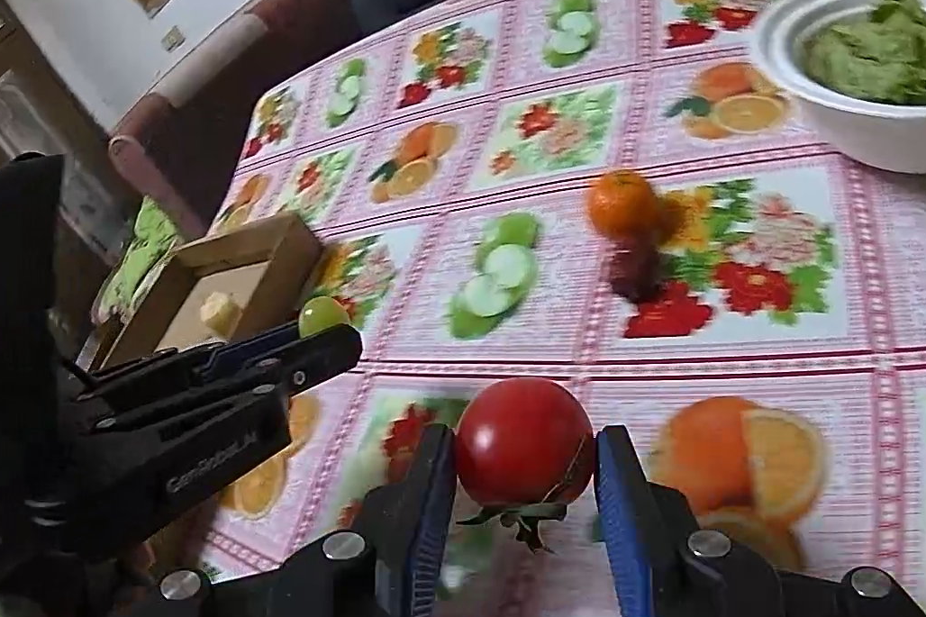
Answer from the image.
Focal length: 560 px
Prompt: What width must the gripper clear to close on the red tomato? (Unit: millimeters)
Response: 30 mm

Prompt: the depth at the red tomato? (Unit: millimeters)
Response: 113 mm

